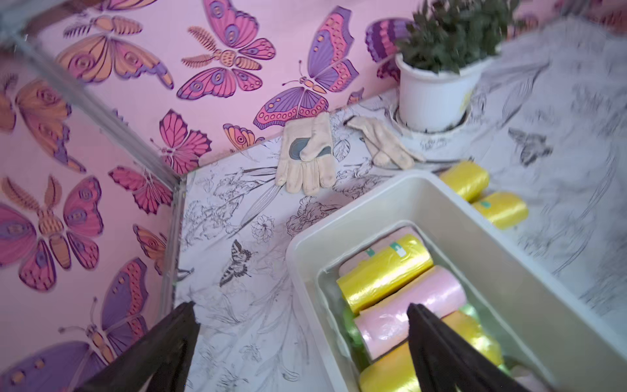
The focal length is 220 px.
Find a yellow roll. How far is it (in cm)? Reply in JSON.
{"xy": [384, 272], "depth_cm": 28.4}
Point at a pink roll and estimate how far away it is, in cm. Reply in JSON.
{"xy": [436, 290], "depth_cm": 25.5}
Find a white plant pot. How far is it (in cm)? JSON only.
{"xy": [434, 97], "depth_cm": 39.5}
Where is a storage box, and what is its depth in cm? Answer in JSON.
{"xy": [547, 331], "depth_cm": 20.1}
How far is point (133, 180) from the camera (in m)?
0.556
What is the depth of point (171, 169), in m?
0.607
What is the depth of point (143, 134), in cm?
52.0
